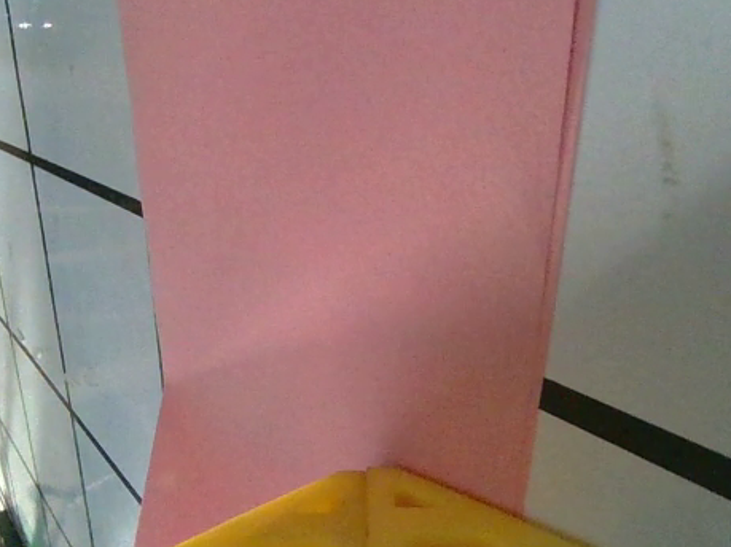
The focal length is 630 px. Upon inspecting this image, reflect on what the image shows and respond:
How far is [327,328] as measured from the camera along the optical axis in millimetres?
87

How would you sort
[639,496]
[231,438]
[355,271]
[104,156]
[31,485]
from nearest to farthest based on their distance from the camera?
[639,496] < [355,271] < [231,438] < [104,156] < [31,485]

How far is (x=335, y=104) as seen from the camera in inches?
3.05

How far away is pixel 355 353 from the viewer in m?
0.084

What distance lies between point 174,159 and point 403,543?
3.03 inches

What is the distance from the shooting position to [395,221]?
0.073 metres

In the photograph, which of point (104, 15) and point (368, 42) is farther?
point (104, 15)

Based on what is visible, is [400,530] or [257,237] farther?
[257,237]

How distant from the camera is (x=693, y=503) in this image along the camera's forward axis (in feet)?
0.161

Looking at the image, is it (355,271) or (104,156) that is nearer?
(355,271)

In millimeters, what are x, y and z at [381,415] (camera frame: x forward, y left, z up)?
(82, -2, -19)

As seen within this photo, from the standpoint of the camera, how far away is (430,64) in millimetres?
65

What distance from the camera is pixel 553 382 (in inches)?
2.32

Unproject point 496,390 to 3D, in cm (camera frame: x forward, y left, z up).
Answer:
(6.6, -1.4, -1.2)

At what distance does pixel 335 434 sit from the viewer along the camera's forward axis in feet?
0.300

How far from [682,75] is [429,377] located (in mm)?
42

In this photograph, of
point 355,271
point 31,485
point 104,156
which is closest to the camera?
point 355,271

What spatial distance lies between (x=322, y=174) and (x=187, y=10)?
4.0 centimetres

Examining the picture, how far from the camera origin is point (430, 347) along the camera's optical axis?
73 millimetres

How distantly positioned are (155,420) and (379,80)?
0.113 m

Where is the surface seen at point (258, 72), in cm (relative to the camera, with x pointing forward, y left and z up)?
(8.8, 1.5, 2.8)

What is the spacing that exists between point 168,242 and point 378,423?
61 millimetres
